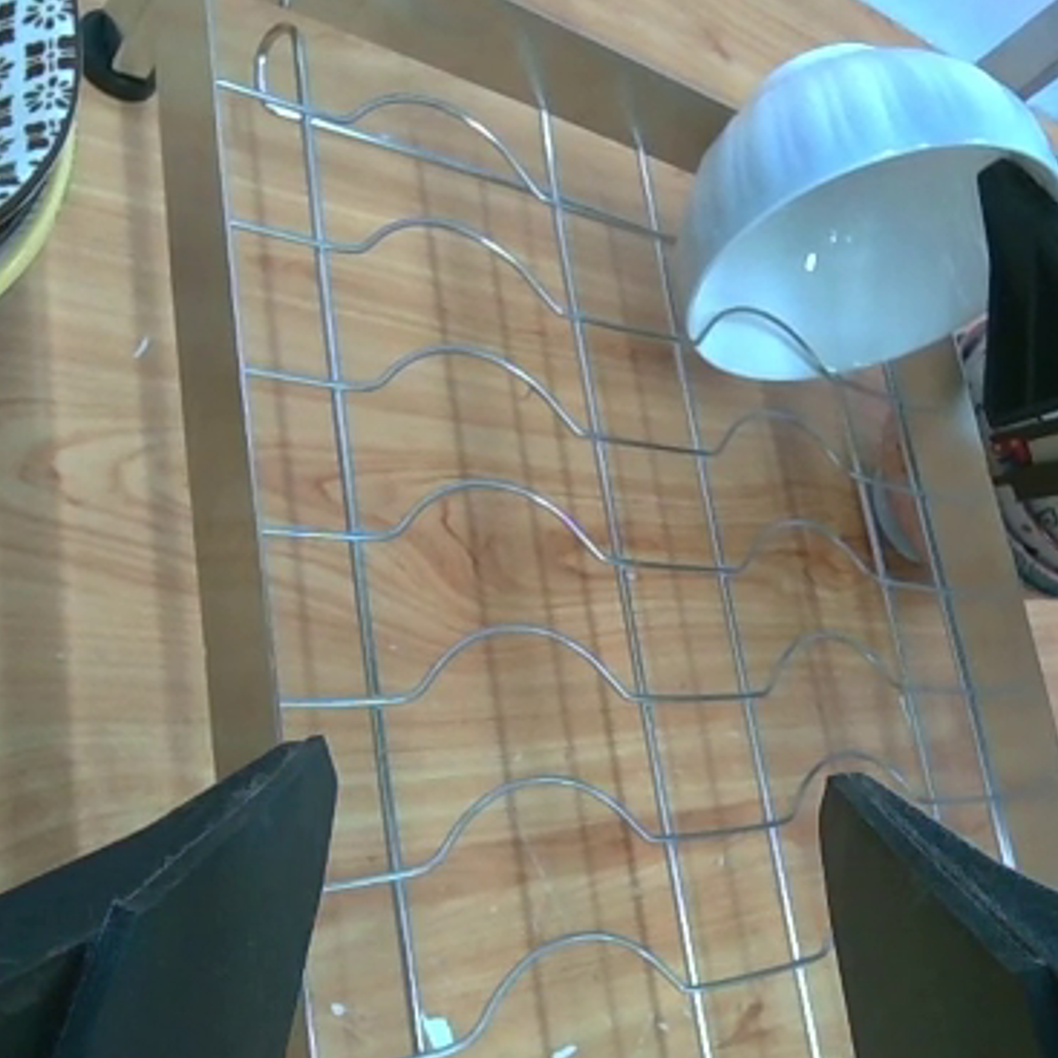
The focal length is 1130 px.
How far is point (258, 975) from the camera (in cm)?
11.8
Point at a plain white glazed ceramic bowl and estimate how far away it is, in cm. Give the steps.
Position in the image: (834, 217)
Edge pixels: (733, 372), (973, 66)
Size in the image = sqrt((973 - 733)**2 + (372 - 66)**2) = 389 px
Real size ~ 11.3 cm
Depth = focal length * real size / size in the image = 1130 * 11.3 / 389 = 32.8 cm
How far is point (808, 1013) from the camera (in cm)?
37.7
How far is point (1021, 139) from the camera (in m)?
0.307
